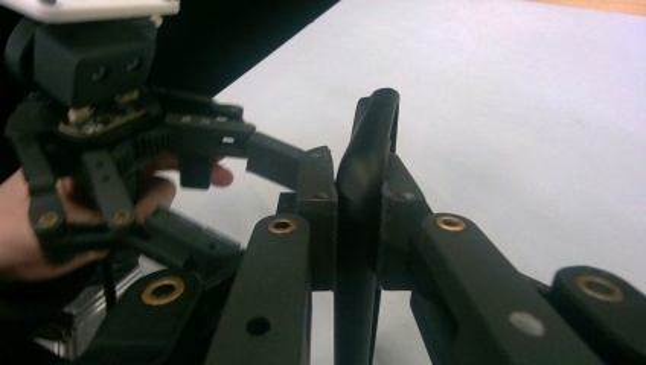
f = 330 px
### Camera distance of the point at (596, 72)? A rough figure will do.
Looks like 0.27 meters.

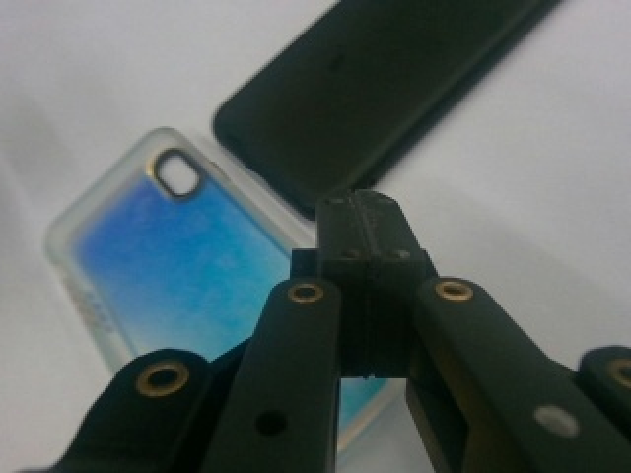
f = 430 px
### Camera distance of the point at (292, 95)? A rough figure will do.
Looks like 0.17 meters.

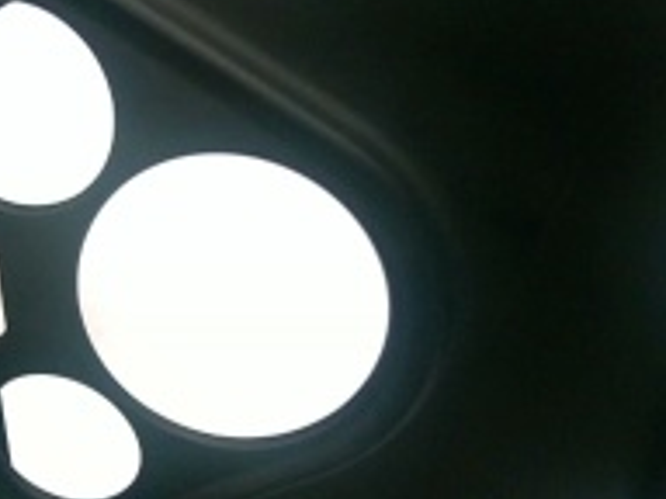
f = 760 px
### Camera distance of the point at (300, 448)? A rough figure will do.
Looks like 0.08 meters.

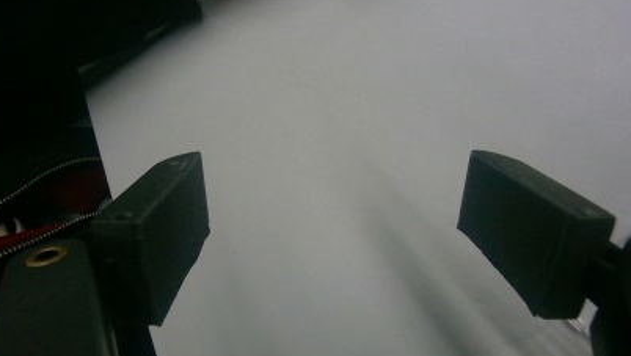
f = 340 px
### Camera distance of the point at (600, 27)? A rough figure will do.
Looks like 0.19 meters.

